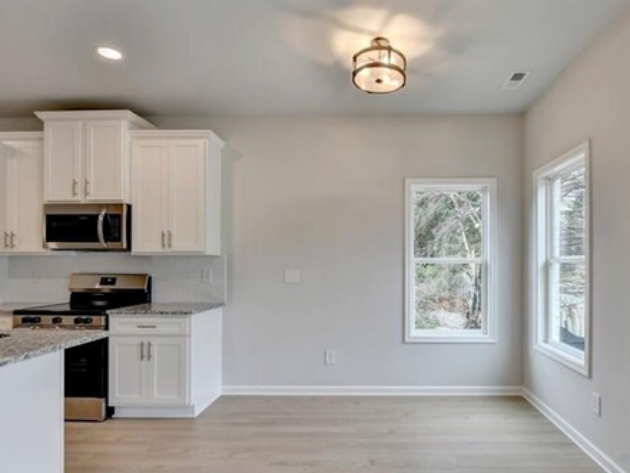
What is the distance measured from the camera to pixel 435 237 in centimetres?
407

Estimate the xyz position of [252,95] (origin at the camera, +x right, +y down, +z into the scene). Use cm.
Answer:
(-52, -118, 363)

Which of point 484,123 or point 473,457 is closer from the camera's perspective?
point 473,457

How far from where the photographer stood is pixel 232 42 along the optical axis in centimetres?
278

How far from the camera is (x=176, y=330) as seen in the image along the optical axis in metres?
3.40

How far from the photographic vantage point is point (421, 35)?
2.62m

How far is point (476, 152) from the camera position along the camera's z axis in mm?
3979

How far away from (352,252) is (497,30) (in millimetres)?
2150

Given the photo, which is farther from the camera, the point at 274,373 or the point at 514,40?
the point at 274,373

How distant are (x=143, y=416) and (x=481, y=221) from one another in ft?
11.4

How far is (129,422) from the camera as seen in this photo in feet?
11.1

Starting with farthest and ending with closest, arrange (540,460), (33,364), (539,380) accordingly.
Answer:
(539,380), (540,460), (33,364)

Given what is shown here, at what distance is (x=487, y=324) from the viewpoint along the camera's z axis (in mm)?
3931

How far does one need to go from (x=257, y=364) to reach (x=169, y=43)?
277 centimetres

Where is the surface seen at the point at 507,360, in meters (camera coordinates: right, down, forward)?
(1.83, 1.18, 3.86)

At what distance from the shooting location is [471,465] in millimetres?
2518

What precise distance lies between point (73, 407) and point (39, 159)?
2162 mm

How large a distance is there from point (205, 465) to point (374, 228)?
2.41 m

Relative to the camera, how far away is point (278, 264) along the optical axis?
4046 millimetres

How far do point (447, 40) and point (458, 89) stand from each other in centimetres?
80

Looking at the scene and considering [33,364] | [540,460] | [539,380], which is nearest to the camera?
[33,364]

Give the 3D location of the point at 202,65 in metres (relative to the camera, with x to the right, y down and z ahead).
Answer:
(-0.80, -1.22, 3.10)

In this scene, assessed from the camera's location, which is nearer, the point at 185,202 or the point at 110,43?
the point at 110,43
